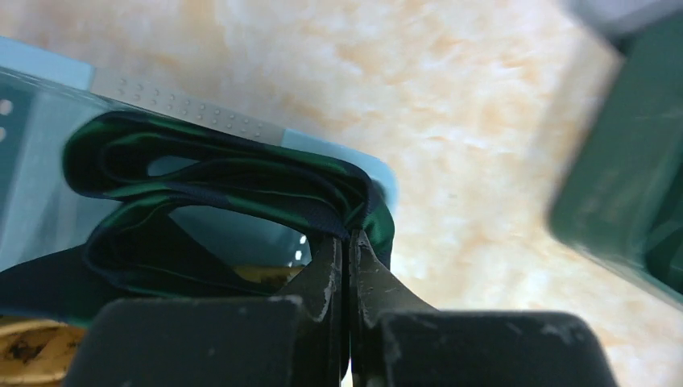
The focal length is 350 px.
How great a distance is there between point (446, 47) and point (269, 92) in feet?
0.46

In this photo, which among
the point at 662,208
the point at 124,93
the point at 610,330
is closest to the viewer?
the point at 124,93

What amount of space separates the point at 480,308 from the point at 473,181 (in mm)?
115

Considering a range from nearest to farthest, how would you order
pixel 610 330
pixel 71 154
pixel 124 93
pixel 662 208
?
pixel 124 93
pixel 71 154
pixel 662 208
pixel 610 330

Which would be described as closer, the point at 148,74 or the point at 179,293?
the point at 179,293

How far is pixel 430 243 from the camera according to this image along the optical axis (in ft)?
0.94

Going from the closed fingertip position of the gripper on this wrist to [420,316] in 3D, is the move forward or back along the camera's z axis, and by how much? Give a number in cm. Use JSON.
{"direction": "back", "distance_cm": 11.6}

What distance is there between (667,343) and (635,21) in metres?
0.35

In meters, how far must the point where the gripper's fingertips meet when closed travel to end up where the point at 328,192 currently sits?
0.03

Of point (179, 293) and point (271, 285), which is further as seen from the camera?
point (271, 285)

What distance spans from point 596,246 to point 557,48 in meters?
0.17

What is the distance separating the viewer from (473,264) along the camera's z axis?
0.30 metres

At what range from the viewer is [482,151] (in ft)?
0.95

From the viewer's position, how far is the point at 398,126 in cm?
26.5

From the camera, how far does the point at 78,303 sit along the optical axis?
161mm

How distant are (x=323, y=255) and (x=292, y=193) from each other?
2.69 inches

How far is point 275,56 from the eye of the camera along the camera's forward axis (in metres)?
0.23

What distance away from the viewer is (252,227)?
0.778ft

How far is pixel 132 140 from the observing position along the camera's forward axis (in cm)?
18.3

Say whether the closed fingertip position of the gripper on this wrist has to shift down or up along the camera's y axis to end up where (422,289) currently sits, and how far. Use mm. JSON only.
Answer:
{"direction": "down", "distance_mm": 61}

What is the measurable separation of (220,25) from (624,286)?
447mm

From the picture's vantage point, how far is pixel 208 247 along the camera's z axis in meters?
0.23

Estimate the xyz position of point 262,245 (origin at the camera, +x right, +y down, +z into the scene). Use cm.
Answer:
(-5.8, 3.6, 24.1)

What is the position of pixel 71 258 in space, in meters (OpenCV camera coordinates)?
(-0.145, 0.034, 0.180)

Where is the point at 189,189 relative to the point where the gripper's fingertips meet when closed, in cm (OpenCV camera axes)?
(-8.0, -2.1, 2.7)

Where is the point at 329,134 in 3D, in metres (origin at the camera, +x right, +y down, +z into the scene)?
(-0.013, -0.043, 0.251)

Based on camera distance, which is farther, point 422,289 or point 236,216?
point 422,289
